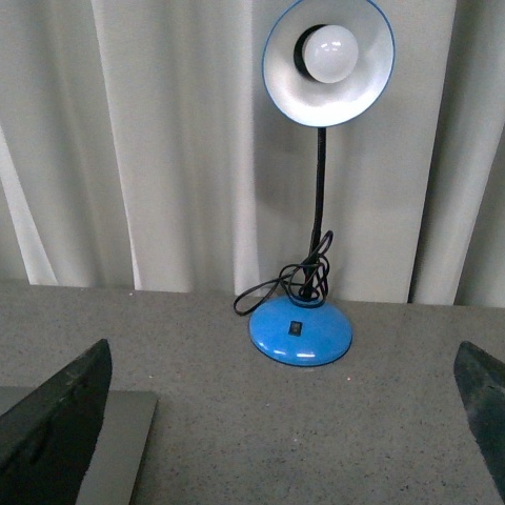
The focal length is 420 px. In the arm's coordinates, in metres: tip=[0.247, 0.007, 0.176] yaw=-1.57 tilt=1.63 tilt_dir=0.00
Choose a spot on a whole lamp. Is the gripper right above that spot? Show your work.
Whole lamp: at (323, 62)
Spot straight below the gripper: below the picture
Gap right in the picture ≈ 0.066 m
Gap up in the picture ≈ 0.328 m
Picture right, in the arm's axes = (cos(yaw), sin(yaw)) = (cos(-1.57), sin(-1.57)) = (0.001, -1.000)
Picture up, in the arm's axes = (-sin(yaw), cos(yaw)) = (1.000, 0.001)
Move = gap right × picture right + gap up × picture up = 0.066 × (0.001, -1.000) + 0.328 × (1.000, 0.001) = (0.328, -0.066) m
Goal = tip + move = (0.247, 0.007) + (0.328, -0.066) = (0.575, -0.059) m
Length of the move = √(0.328² + (-0.066)²) = 0.335 m
Lined up (within 0.02 m)? 0.335 ≥ 0.02, so no
